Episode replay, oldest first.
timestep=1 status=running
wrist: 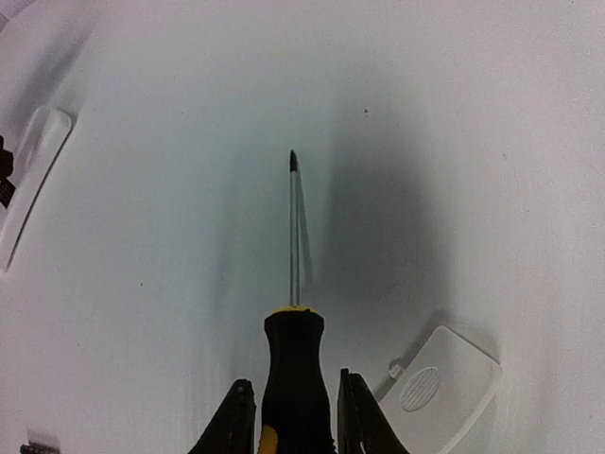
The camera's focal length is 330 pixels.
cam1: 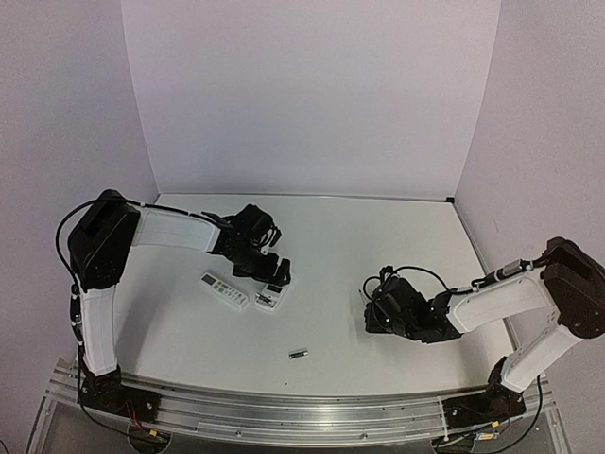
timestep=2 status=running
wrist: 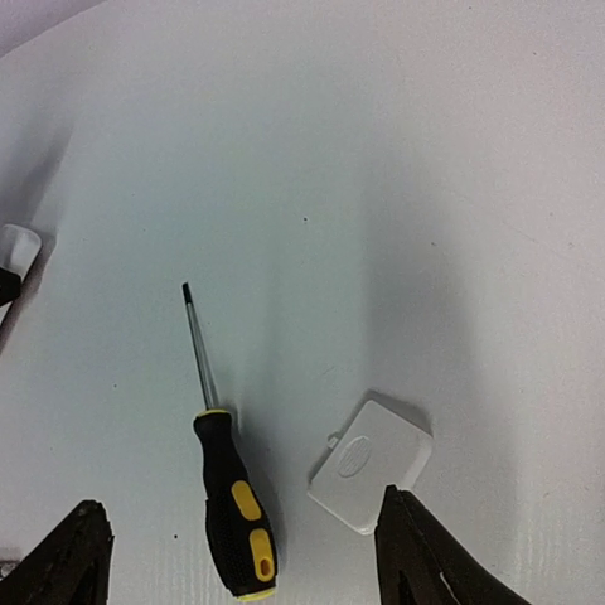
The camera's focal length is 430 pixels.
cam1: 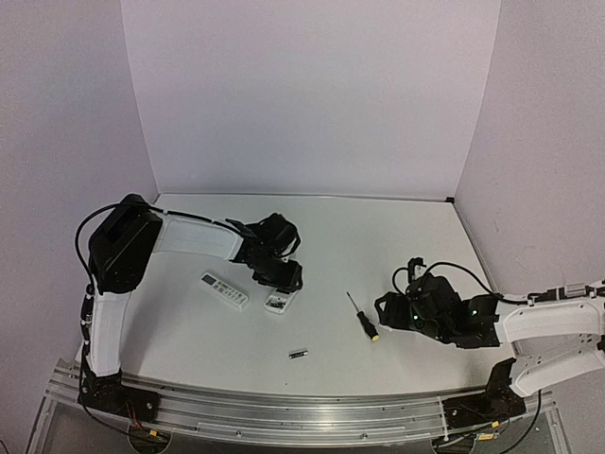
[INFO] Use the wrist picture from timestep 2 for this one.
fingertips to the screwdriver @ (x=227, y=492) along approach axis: 0.053 m
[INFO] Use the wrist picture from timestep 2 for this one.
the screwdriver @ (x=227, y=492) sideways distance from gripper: 0.005 m left
